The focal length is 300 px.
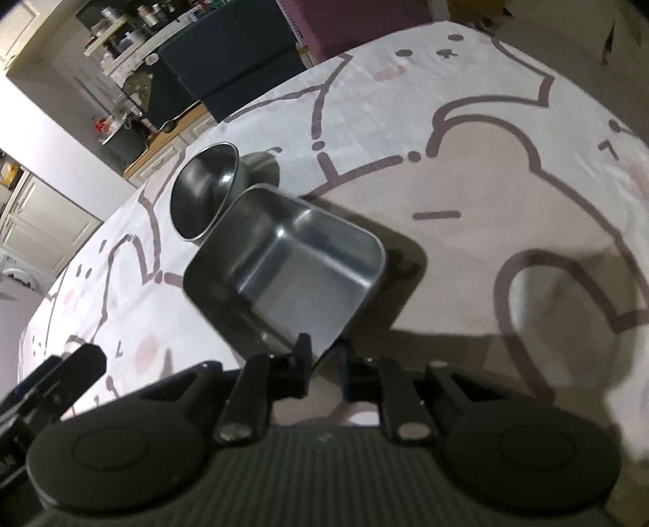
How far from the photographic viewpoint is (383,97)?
28.5cm

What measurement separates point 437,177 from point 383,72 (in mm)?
188

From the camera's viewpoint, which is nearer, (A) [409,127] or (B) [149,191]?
(A) [409,127]

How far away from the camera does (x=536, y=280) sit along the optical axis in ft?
0.548

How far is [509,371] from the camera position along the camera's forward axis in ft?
0.508

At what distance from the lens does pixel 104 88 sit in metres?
1.428

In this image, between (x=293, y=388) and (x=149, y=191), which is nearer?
(x=293, y=388)

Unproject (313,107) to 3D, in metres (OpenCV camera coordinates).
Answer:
(-0.013, -0.201, 0.319)

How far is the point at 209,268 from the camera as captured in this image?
21.8 centimetres

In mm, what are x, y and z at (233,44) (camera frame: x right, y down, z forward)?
(-283, -718, 700)

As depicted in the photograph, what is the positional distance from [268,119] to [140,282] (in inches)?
10.10

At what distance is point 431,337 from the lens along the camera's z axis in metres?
0.183

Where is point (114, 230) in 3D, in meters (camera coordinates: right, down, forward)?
(-0.339, -0.073, 0.398)

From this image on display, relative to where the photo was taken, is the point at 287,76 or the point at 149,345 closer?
the point at 149,345

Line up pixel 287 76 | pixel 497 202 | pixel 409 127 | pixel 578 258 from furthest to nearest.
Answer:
pixel 287 76 → pixel 409 127 → pixel 497 202 → pixel 578 258

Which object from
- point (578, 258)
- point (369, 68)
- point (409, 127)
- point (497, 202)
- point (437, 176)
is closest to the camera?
point (578, 258)

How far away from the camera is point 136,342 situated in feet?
0.923

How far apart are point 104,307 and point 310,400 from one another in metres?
0.326

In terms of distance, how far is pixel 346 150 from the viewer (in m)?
0.272

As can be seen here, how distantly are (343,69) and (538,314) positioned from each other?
0.367 metres

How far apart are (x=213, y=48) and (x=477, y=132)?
0.881m

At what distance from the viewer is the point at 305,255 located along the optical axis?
0.220m

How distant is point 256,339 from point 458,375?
0.506 ft
